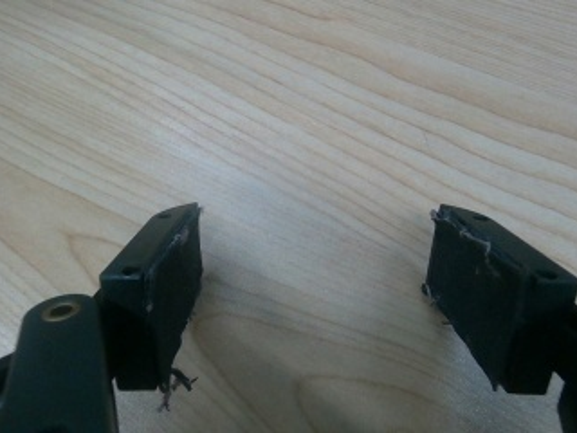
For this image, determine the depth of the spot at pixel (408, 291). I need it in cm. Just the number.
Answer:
11.1
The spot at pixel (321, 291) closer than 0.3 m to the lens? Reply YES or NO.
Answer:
YES
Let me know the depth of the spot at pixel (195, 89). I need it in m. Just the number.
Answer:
0.143
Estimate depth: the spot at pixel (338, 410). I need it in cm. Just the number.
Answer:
9.6
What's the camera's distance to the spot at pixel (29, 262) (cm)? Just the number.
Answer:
11.0
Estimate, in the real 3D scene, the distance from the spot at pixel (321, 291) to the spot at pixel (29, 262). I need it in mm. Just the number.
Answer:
85
